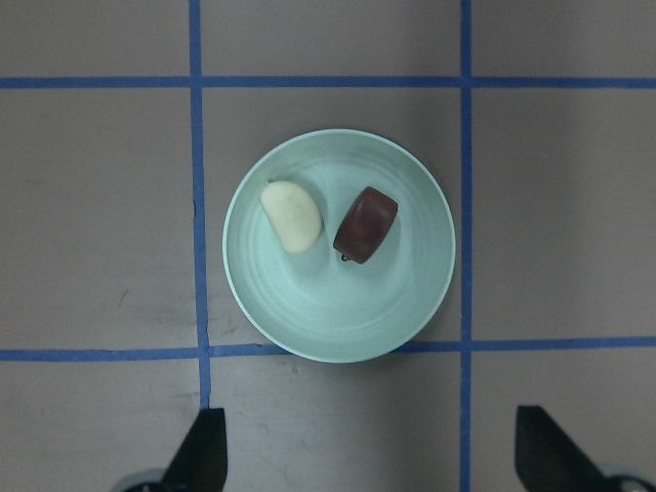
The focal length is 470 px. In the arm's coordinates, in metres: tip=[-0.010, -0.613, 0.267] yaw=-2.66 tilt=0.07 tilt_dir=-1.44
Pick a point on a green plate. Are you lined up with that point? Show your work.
Green plate: at (329, 310)
Spot straight below the gripper: (337, 298)
Error right in the image ≈ -0.008 m
Error up in the image ≈ -0.011 m
Image right, in the arm's axes = (cos(yaw), sin(yaw)) = (cos(-2.66), sin(-2.66)) = (-0.886, -0.463)
Image up, in the arm's axes = (-sin(yaw), cos(yaw)) = (0.463, -0.886)
Move = error right × image right + error up × image up = -0.008 × (-0.886, -0.463) + (-0.011) × (0.463, -0.886) = (0.002, 0.013) m
Target = tip + move = (-0.010, -0.613) + (0.002, 0.013) = (-0.008, -0.600) m
Length of the move = √(0.002² + 0.013²) = 0.013 m
Lined up (within 0.02 m)? 0.013 < 0.02, so yes
